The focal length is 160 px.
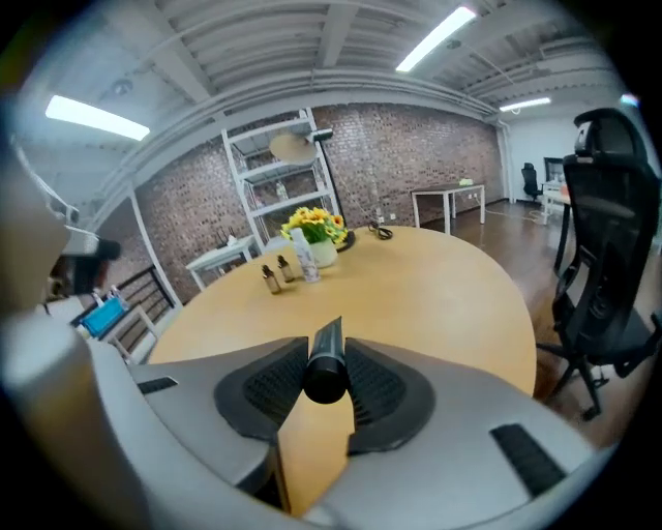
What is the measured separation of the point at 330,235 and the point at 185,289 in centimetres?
329.8

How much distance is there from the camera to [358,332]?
225 millimetres

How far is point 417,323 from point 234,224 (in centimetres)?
259.7

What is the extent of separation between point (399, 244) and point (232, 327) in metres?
0.53

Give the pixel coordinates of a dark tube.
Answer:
[327,365]

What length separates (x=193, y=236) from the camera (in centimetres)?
208.2

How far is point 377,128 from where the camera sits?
6.769 ft

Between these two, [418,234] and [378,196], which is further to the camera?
[378,196]

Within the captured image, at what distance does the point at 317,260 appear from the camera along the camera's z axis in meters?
0.47

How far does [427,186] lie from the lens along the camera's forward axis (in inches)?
99.48

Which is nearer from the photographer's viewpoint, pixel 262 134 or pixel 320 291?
pixel 320 291

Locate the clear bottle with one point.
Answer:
(303, 255)

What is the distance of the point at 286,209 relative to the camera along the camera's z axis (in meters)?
2.24

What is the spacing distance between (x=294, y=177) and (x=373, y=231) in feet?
6.33

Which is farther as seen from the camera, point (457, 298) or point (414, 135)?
point (414, 135)

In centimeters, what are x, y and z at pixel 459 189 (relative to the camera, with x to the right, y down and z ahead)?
(195.7, -103.6, 177.6)

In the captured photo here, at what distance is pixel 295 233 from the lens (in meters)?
0.36

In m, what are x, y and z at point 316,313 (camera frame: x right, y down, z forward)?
(-0.023, 0.104, 0.295)

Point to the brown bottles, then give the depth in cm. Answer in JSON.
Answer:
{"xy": [272, 282], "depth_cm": 39.1}

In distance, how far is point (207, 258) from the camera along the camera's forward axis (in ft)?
5.21
